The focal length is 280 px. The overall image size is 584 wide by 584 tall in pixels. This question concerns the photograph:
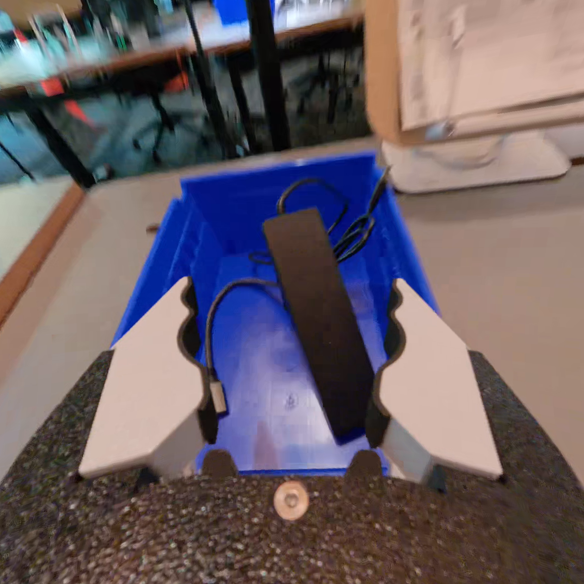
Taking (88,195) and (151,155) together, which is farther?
(151,155)

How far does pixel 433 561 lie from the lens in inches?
1.61

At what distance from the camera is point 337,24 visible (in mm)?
1185

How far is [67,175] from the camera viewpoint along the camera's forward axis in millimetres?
2351

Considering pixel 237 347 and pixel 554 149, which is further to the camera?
pixel 554 149

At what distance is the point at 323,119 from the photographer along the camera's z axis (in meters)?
2.253

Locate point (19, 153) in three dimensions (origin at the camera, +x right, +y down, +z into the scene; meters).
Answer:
(-2.575, -1.294, 2.779)

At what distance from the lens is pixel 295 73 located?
2704mm

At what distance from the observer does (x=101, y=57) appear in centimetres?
130.3

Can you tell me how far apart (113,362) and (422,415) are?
0.086 m

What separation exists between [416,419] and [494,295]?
0.933 ft

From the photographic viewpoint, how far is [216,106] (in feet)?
4.926

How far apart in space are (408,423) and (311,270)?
6.24 inches

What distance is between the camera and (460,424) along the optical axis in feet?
0.214

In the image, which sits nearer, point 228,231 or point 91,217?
point 228,231

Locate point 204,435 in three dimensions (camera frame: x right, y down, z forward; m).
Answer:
(-0.022, 0.037, 0.070)

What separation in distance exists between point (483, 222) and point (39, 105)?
6.662 ft

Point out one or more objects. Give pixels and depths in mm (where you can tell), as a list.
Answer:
- braided cable (209, 323)
- metal plug (218, 399)
- blue bin (190, 246): 309 mm
- thinner black cable (354, 231)
